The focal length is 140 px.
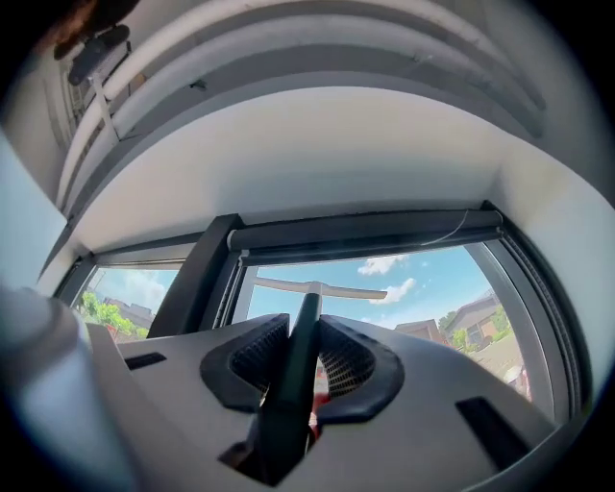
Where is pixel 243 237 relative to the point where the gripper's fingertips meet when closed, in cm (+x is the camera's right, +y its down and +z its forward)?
(-12.8, -6.5, 20.2)

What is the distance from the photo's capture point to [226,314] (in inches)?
8.85

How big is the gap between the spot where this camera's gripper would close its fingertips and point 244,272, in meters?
0.23

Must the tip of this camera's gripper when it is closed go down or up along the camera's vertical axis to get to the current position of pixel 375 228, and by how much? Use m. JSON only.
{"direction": "up", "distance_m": 0.085}

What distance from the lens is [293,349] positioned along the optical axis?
0.291ft

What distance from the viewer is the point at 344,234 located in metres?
0.29

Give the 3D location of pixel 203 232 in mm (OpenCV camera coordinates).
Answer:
(-333, -37, 420)

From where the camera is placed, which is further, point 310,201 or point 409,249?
point 310,201

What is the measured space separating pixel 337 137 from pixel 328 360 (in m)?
0.35

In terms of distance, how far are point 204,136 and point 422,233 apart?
0.52m

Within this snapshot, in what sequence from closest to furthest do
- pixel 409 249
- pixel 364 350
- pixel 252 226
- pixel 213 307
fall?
pixel 364 350 < pixel 213 307 < pixel 409 249 < pixel 252 226

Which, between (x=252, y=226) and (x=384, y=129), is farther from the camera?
(x=252, y=226)

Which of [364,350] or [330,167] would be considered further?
[330,167]

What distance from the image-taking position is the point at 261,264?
0.30 meters

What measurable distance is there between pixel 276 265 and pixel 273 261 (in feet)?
0.04

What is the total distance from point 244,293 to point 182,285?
126 mm

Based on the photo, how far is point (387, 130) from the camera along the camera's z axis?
233mm

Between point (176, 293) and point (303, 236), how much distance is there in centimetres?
27.2

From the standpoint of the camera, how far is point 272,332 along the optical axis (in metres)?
0.09

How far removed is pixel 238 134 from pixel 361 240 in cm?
33.6

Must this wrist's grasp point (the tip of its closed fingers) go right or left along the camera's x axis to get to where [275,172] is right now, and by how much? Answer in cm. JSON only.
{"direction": "left", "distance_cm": 5.9}

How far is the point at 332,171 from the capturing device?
12.00 inches

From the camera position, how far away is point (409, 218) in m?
0.28

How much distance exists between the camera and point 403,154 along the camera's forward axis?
26.5cm

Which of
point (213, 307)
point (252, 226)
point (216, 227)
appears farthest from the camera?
point (252, 226)

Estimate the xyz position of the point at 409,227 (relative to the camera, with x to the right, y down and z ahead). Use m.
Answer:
(0.232, -0.035, 0.277)

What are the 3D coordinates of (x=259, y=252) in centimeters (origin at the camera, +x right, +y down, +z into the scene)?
(-9.7, 1.9, 30.7)
